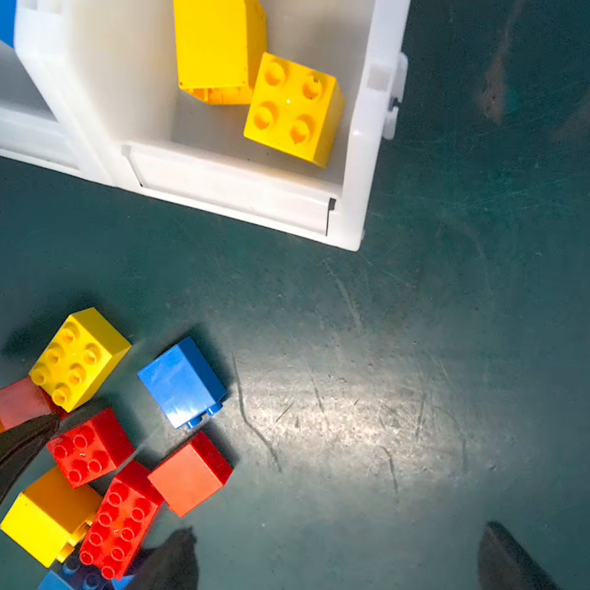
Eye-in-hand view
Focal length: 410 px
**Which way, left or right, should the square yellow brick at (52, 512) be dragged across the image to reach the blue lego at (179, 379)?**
right

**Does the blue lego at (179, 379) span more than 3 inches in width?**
no

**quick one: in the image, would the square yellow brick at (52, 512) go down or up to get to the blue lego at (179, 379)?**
up

